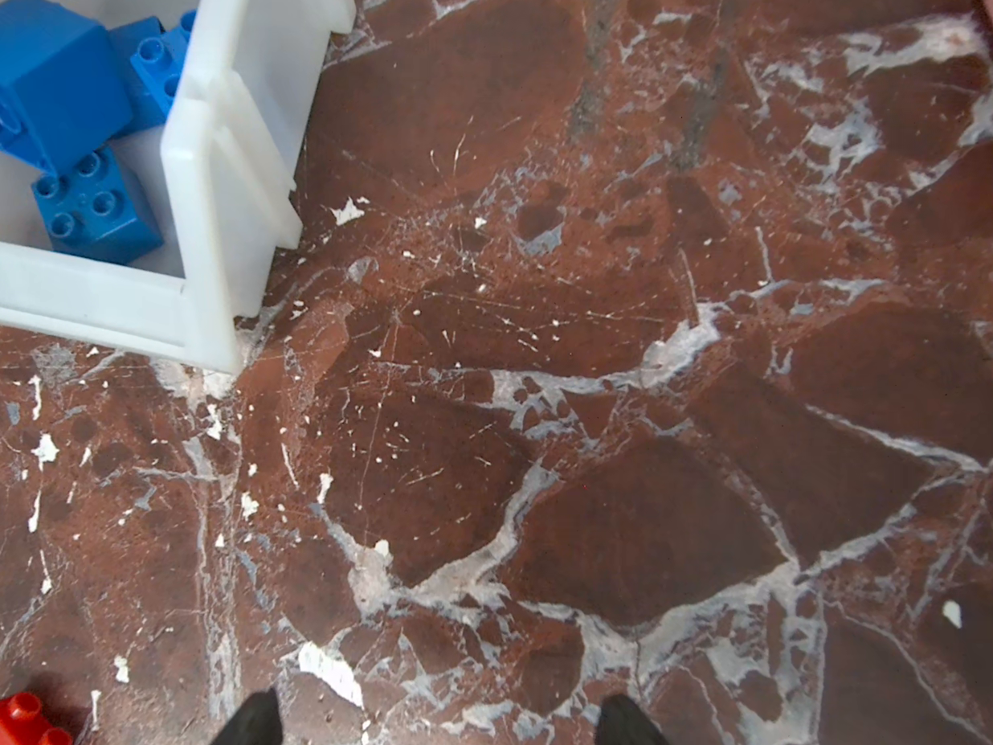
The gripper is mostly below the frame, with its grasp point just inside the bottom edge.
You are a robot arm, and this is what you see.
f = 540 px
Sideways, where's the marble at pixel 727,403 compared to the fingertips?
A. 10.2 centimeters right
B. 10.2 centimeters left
A
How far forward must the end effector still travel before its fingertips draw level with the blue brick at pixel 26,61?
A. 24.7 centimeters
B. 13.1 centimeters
B
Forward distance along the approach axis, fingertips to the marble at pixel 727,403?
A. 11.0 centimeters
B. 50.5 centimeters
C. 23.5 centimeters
A
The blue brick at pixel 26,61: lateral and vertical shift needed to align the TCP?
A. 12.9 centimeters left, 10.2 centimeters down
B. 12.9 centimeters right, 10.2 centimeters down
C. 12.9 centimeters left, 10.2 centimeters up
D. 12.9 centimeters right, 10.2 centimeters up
C
